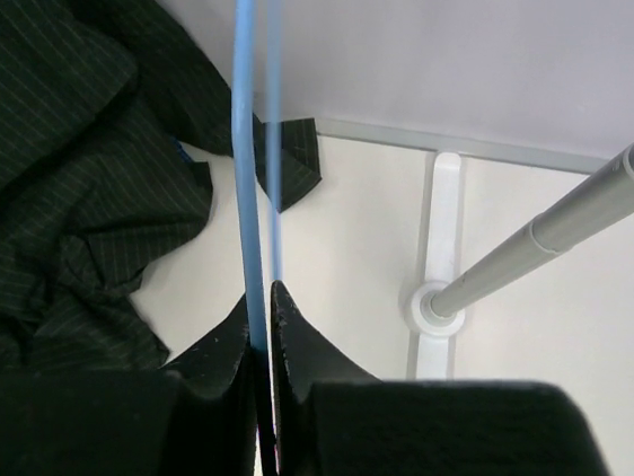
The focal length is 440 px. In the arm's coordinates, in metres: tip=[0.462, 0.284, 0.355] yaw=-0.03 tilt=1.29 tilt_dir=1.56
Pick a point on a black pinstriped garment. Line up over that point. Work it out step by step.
Black pinstriped garment: at (29, 181)
Where the gripper would land: (289, 379)
Gap right in the image ≈ -0.260 m
Gap up in the image ≈ 0.181 m
Image right, in the arm's axes = (cos(yaw), sin(yaw)) = (cos(-0.03), sin(-0.03)) = (1.000, -0.030)
Image up, in the arm's axes = (-sin(yaw), cos(yaw)) = (0.030, 1.000)
Move = gap right × image right + gap up × image up = -0.260 × (1.000, -0.030) + 0.181 × (0.030, 1.000) = (-0.255, 0.189) m
Target = tip + move = (0.462, 0.284) + (-0.255, 0.189) = (0.207, 0.473) m
Length of the move = √((-0.255)² + 0.189²) = 0.317 m
Already lined up (within 0.02 m)? 0.317 ≥ 0.02, so no
